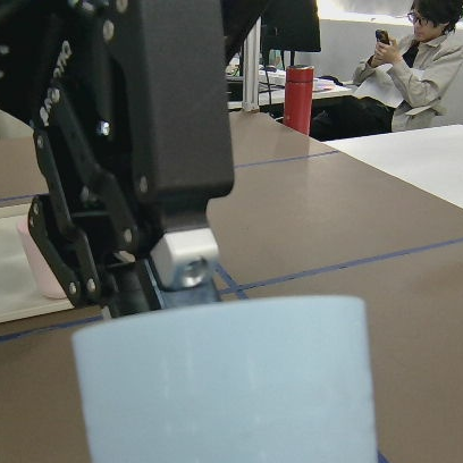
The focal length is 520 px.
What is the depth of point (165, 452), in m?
0.107
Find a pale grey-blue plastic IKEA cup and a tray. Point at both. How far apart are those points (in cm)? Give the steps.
Pale grey-blue plastic IKEA cup: pixel (228, 411), depth ~ 10.7 cm
Tray: pixel (16, 301), depth ~ 57.8 cm
Gap in the image plane ~ 20.4 cm
Depth gap = 57.8 - 10.7 = 47.1 cm
Distance = sqrt(gap in the image plane**2 + depth gap**2) = sqrt(20.4**2 + 47.1**2) = 51.3 cm
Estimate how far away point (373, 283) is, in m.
0.596
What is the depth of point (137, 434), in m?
0.111
